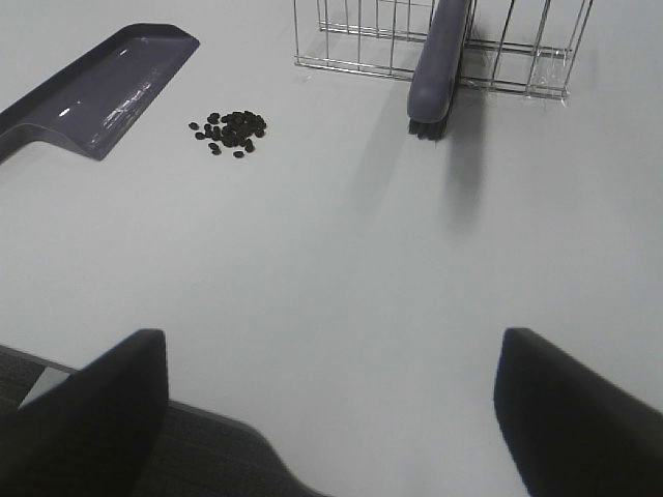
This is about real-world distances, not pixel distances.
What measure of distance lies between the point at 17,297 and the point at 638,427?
0.445 m

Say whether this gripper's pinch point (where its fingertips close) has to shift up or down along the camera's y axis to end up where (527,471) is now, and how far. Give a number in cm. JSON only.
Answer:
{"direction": "down", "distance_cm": 1.8}

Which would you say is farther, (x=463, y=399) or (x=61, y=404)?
(x=463, y=399)

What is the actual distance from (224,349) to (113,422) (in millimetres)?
290

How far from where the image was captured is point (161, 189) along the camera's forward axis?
48.0 centimetres

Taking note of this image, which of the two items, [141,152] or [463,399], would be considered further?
[141,152]

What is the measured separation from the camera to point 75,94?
58.1 centimetres

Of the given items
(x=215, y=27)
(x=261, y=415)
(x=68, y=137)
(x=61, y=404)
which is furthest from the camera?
(x=215, y=27)

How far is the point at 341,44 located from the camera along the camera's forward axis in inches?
24.64

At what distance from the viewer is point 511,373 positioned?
0.112 metres

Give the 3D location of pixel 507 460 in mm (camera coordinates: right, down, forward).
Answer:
(107, 141, 320)

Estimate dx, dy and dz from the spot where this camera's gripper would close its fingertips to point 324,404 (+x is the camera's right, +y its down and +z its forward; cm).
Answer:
(-0.5, 8.5, 22.6)

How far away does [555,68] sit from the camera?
578 mm

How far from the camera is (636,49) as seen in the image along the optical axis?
59.4cm

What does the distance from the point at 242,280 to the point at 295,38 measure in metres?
0.326

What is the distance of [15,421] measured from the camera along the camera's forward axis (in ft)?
0.255

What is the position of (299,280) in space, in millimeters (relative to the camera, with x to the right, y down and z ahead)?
(-25, 39, 410)

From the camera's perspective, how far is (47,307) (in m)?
0.405

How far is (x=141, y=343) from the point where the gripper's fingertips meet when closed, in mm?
42

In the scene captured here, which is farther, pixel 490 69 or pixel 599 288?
pixel 490 69

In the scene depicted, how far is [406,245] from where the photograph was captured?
0.427 meters

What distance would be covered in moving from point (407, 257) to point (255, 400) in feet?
0.532

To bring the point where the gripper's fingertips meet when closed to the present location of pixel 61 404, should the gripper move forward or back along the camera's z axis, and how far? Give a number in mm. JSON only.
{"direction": "back", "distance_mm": 37}

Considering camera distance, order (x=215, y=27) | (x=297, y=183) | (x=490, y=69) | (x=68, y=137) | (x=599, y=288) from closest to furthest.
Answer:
(x=599, y=288) → (x=297, y=183) → (x=68, y=137) → (x=490, y=69) → (x=215, y=27)

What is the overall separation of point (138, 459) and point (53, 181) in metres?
0.459

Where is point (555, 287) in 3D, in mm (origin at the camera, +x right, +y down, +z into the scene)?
(170, 43, 397)

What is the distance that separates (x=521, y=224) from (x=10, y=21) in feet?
2.265
